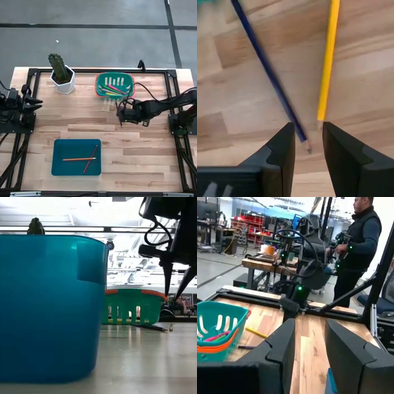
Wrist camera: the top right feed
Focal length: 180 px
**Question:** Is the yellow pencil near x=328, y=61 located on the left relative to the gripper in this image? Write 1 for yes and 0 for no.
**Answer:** 0

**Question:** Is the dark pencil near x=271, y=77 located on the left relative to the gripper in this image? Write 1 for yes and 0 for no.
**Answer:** 1

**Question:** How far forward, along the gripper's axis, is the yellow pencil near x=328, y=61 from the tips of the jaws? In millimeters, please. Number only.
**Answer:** 70

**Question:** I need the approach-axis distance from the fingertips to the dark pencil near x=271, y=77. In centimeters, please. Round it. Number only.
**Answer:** 8

